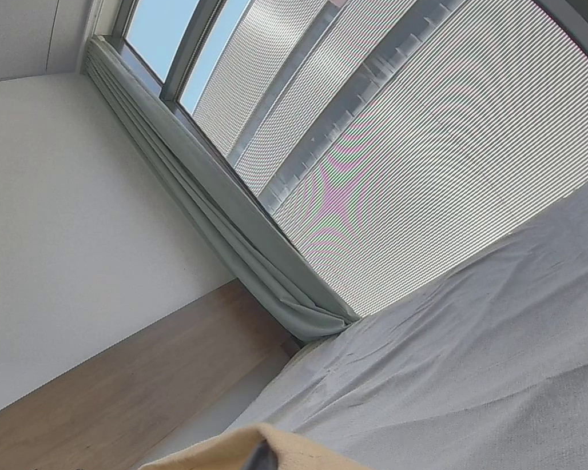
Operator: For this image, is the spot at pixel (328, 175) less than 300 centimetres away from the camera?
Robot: yes
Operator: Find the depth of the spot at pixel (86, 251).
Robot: 109.3 centimetres
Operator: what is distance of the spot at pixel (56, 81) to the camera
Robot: 160.9 centimetres
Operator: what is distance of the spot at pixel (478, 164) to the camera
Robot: 88.2 centimetres
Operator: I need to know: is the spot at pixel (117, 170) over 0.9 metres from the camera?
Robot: yes
